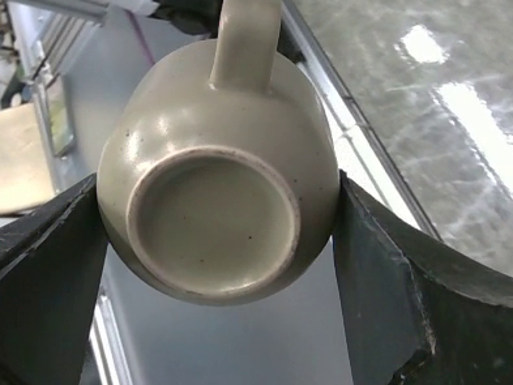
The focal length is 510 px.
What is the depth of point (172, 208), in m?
0.115
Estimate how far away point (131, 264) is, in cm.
12.5
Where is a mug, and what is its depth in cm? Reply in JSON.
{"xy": [216, 202], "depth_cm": 11.5}
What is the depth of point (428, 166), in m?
0.452
